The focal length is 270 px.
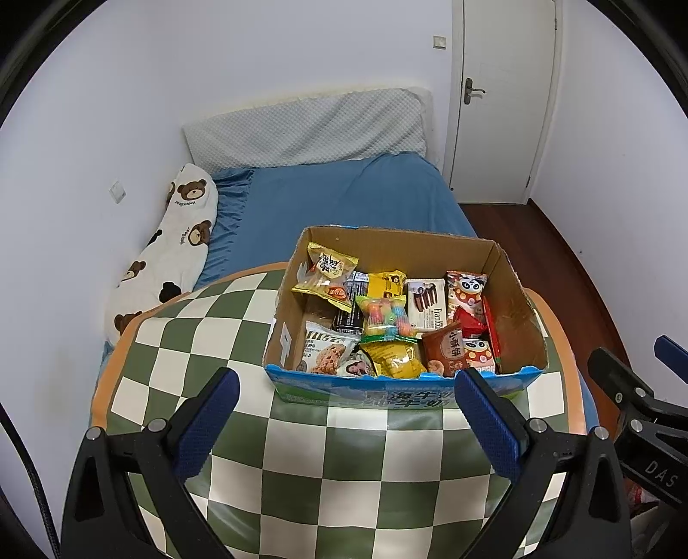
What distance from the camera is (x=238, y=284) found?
490 millimetres

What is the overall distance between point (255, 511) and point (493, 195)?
2.296 m

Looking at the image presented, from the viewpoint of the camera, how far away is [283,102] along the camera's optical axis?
1.195 m

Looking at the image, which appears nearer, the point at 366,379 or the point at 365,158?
the point at 366,379

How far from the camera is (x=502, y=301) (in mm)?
368

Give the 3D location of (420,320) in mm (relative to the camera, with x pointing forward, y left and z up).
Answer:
(381, -114, -45)

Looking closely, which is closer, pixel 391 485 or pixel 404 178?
pixel 391 485

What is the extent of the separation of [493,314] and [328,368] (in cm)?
28.0

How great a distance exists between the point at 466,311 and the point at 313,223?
848mm

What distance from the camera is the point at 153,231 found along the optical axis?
1040mm

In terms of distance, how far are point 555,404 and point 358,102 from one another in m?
1.561

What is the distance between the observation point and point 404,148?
142.8 centimetres

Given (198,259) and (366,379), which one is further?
(198,259)

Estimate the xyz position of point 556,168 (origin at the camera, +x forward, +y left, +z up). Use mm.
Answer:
(1335, -1582, 907)

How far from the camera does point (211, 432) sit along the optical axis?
3.00 inches

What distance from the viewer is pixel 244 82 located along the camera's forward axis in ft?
3.562

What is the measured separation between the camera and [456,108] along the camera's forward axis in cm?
126.3

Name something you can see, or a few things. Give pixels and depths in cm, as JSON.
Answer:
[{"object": "bear-print pillow", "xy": [172, 241], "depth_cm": 100.1}, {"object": "blue sheet", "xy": [344, 194], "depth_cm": 121.2}, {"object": "Franzzi biscuit pack", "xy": [428, 303], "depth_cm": 39.7}, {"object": "grey pillow", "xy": [310, 129], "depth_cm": 132.1}, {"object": "open cardboard box", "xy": [512, 301], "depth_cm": 34.2}, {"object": "candy bag", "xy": [383, 316], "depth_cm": 34.1}]
